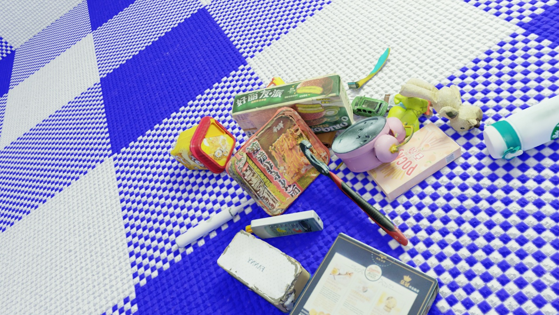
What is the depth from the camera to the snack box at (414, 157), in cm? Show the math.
Opposite edges: (379, 187), (449, 136)
Physical size across the line of sight ≈ 16.3 cm
Size in pixels = √((449 − 379)² + (187 − 136)²) = 87 px
Focal length ≈ 400 px
Distance = focal length × physical size / size in pixels = 400 × 16.3 / 87 = 74.9 cm
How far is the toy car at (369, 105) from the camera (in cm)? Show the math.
Opposite edges: (351, 103), (386, 111)
Physical size across the line of sight ≈ 7.8 cm
Size in pixels = √((386 − 351)² + (111 − 103)²) = 36 px
Distance = focal length × physical size / size in pixels = 400 × 7.8 / 36 = 86.7 cm
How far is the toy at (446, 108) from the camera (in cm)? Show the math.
Opposite edges: (408, 80), (479, 126)
Physical size across the line of sight ≈ 16.0 cm
Size in pixels = √((479 − 408)² + (126 − 80)²) = 85 px
Distance = focal length × physical size / size in pixels = 400 × 16.0 / 85 = 75.3 cm
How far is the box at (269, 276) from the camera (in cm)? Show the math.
Opposite edges: (228, 244), (299, 294)
Physical size across the line of sight ≈ 16.0 cm
Size in pixels = √((299 − 228)² + (294 − 244)²) = 87 px
Distance = focal length × physical size / size in pixels = 400 × 16.0 / 87 = 73.6 cm
